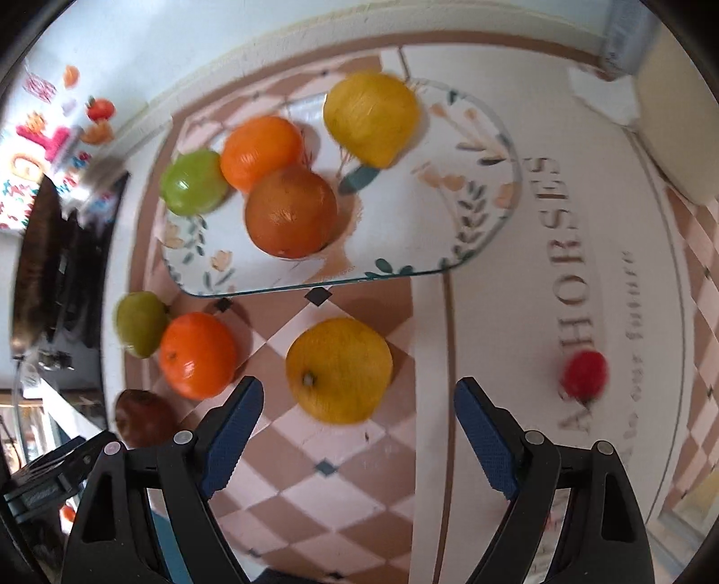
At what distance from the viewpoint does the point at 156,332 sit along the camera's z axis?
195mm

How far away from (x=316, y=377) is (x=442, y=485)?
11.7 cm

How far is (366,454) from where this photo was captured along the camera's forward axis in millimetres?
162

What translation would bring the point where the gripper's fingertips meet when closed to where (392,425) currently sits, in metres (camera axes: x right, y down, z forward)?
(0.021, 0.038, 0.032)

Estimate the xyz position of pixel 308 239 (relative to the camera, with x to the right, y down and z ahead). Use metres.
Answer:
(-0.027, -0.035, 0.143)

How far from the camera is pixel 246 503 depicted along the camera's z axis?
17.8 centimetres

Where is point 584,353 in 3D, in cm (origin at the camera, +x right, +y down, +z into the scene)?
(13.4, 2.8, 12.2)

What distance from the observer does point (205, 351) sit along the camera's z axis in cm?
15.7

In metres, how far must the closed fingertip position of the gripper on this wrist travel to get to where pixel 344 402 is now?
0.014

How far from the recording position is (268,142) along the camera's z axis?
0.498 ft

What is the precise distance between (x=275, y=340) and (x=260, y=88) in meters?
0.286

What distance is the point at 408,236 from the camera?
0.533 feet

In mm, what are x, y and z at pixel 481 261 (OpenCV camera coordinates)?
(77, -27, 160)

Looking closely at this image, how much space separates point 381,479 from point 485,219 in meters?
0.173

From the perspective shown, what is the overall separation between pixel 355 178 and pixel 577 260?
0.540 ft

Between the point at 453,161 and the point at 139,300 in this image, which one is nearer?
the point at 453,161

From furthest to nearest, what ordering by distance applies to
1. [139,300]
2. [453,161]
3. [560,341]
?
[139,300], [453,161], [560,341]

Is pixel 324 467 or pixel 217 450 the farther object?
pixel 324 467

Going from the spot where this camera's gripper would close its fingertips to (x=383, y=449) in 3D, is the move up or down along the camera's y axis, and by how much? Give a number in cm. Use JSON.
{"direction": "down", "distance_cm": 5.5}

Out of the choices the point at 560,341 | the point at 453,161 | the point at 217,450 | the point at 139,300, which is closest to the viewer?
the point at 217,450

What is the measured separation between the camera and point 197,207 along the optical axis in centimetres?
18.4

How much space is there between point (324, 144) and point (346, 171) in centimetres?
3.6

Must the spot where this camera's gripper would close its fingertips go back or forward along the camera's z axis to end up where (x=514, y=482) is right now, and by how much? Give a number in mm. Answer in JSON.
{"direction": "back", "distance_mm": 73}

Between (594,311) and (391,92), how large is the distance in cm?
18.7

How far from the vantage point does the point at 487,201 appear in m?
0.145

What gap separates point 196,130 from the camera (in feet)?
0.830

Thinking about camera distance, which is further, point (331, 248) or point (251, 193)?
point (331, 248)
